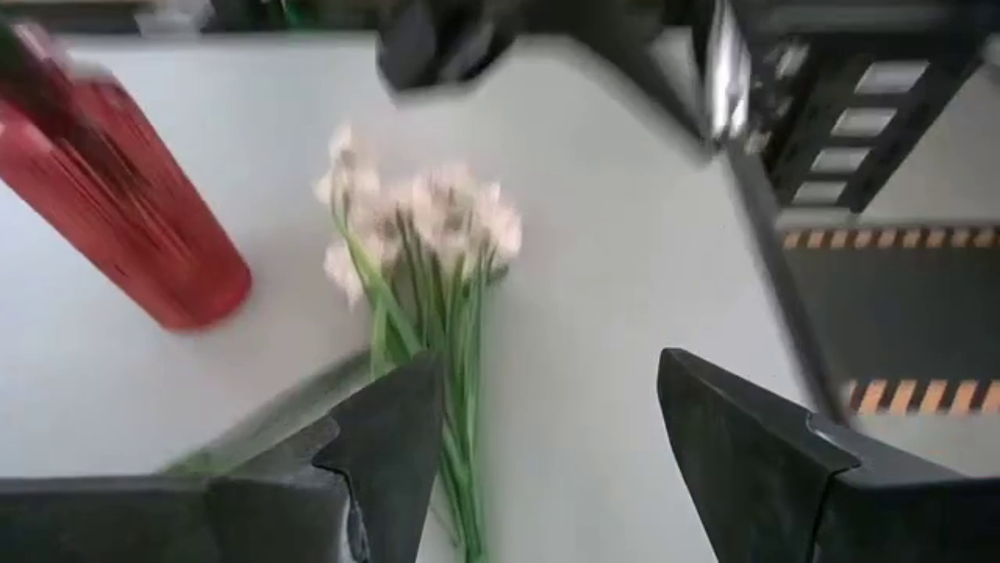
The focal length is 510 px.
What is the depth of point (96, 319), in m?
0.264
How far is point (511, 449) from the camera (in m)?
0.215
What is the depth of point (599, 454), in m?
0.213
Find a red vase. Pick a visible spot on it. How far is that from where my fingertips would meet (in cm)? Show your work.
Where the fingertips would meet: pixel (551, 375), depth ≈ 11.0 cm
Red vase: pixel (110, 188), depth ≈ 19.3 cm
Forward = object depth − fingertip depth = 19.3 − 11.0 = 8.3 cm
Right of the fingertips ≈ -16.2 cm
Down from the fingertips ≈ -5.7 cm
Distance = √(forward² + right² + down²) = √(8.3² + (-16.2)² + (-5.7)²) = 19.1 cm
